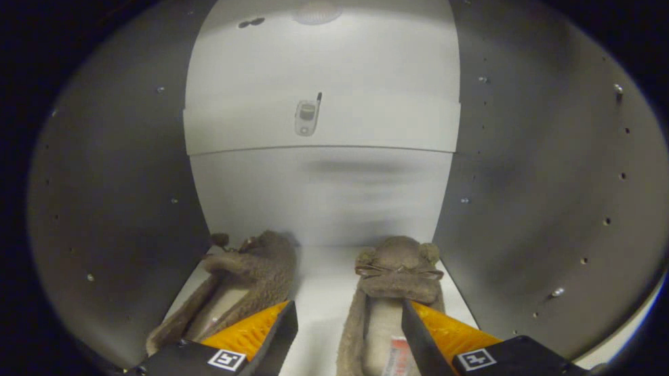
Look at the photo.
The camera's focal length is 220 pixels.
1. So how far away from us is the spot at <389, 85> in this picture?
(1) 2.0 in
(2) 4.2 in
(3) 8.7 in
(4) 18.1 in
(3) 8.7 in
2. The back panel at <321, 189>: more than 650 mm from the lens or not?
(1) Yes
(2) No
(2) No
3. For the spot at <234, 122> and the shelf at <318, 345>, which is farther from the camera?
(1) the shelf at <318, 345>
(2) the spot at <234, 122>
(2) the spot at <234, 122>
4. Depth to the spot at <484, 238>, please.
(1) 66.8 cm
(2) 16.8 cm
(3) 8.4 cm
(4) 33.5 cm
(2) 16.8 cm
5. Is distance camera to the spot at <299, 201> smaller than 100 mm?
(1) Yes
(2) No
(2) No
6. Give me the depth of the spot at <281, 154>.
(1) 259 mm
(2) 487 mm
(1) 259 mm
